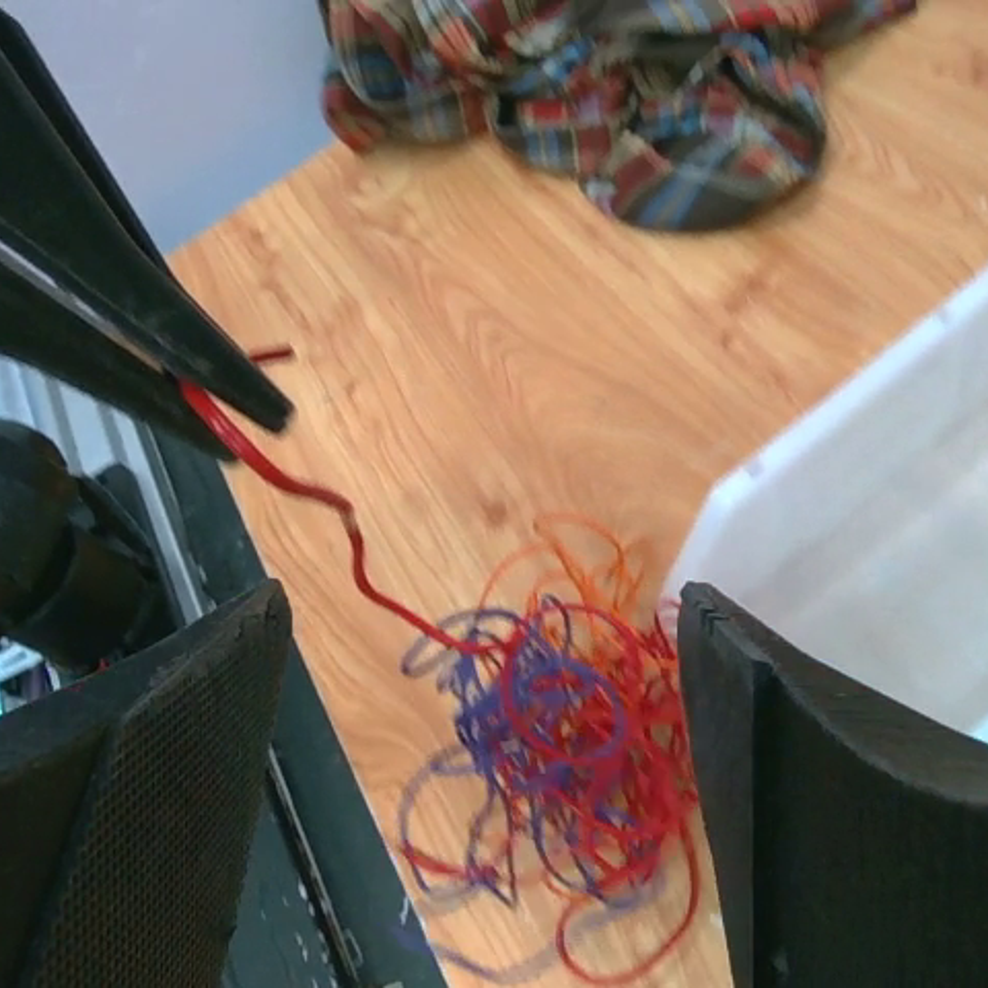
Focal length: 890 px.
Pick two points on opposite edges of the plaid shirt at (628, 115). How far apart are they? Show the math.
Real span ≈ 30.2 cm
Edge pixels: (326, 115), (822, 115)
Span in the image = 822 - 326 = 496 px
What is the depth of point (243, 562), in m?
0.482
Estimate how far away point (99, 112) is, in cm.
57.8
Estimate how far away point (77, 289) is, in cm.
11.2
